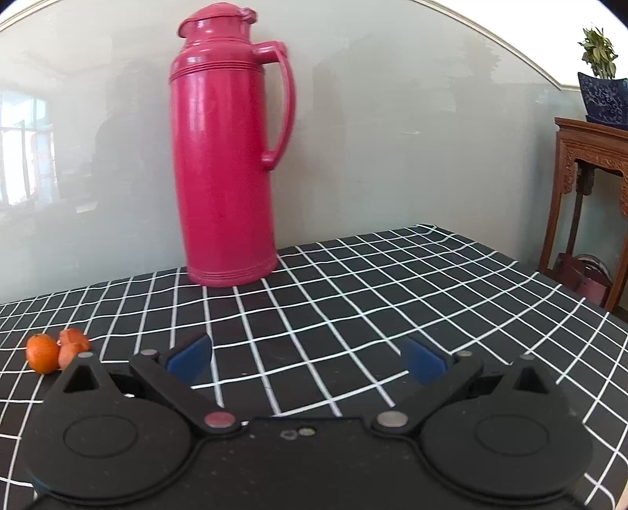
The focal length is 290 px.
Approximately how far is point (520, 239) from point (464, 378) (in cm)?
102.4

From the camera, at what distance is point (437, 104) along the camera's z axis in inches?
20.62

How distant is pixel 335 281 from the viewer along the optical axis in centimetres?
37.4

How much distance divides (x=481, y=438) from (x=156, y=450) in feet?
0.212

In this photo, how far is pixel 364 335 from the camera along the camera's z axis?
0.269 m

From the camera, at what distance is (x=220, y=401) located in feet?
0.643

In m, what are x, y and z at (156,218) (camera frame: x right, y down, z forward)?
(-0.243, -0.077, 0.417)

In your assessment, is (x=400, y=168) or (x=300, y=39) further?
(x=400, y=168)

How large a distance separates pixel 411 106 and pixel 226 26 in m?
0.400

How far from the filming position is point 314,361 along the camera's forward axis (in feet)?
0.785

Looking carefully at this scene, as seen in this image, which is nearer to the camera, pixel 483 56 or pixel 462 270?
pixel 462 270

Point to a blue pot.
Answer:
(603,100)

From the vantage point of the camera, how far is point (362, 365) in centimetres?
23.1

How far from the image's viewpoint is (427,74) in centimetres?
49.1

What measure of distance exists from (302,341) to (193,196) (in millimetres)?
221

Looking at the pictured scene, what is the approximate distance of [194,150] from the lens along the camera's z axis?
0.314 metres

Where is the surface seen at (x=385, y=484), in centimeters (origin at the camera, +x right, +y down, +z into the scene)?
(1.3, 3.8, 3.8)

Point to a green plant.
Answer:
[597,53]

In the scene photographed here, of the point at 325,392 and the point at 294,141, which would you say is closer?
the point at 325,392
